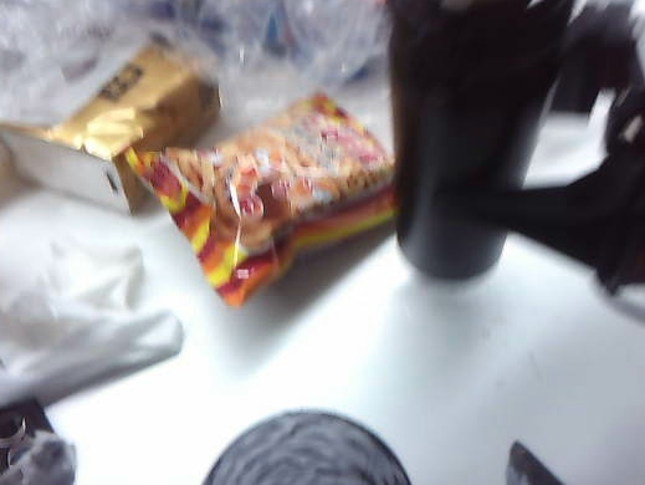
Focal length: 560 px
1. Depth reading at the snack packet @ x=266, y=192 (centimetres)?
33.5 centimeters.
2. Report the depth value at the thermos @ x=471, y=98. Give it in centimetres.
20.4 centimeters.
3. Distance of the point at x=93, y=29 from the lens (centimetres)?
40.9 centimeters.
